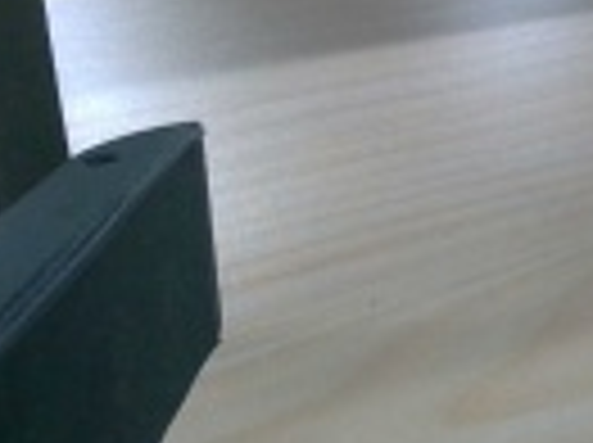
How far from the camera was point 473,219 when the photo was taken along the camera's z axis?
0.606 ft

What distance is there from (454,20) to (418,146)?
68 millimetres

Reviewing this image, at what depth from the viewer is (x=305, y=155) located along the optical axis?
0.680ft

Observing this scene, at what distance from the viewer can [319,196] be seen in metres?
0.20

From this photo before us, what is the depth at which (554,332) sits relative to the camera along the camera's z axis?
158 mm

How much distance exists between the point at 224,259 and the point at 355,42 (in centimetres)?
9.3

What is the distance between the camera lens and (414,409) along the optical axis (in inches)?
5.82

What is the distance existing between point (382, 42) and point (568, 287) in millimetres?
105

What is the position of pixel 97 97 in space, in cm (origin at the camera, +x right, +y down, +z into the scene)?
(-4.3, -2.8, 23.4)

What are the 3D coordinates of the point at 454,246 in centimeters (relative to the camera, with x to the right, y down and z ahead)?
(2.9, 0.5, 17.9)

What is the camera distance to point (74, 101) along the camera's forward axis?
0.23 m

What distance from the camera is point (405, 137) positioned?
0.21 meters

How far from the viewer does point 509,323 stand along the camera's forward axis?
161 mm

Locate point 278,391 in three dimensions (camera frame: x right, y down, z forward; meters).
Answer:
(-0.002, 0.025, 0.153)

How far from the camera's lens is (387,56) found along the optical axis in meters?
0.24
